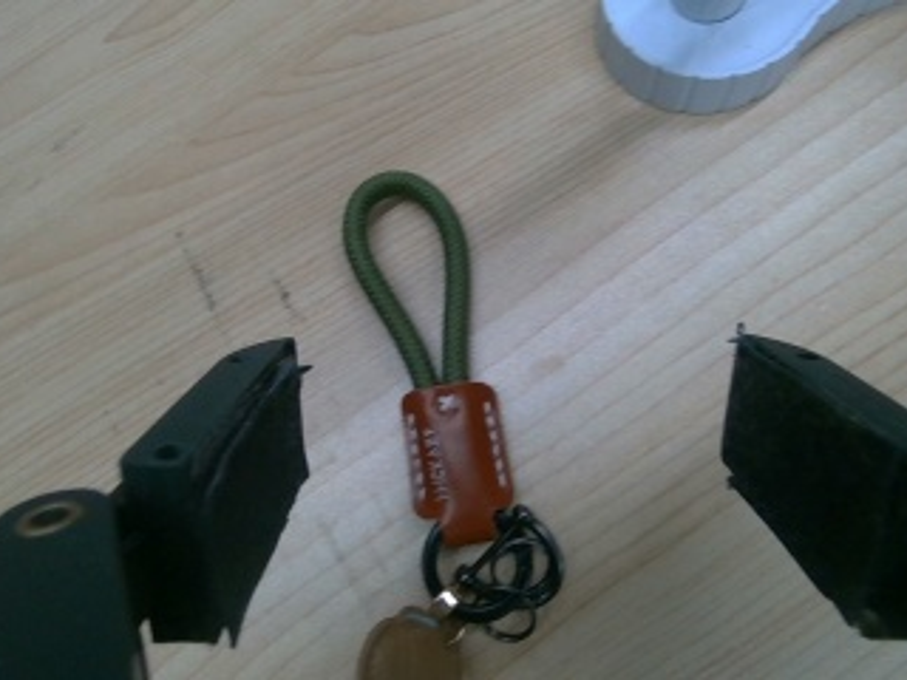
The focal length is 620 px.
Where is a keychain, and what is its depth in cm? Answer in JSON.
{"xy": [494, 593], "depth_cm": 15.1}
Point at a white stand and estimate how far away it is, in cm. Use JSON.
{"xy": [698, 55], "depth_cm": 16.4}
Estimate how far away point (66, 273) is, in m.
0.19
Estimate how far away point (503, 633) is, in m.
0.15
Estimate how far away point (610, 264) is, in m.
0.17
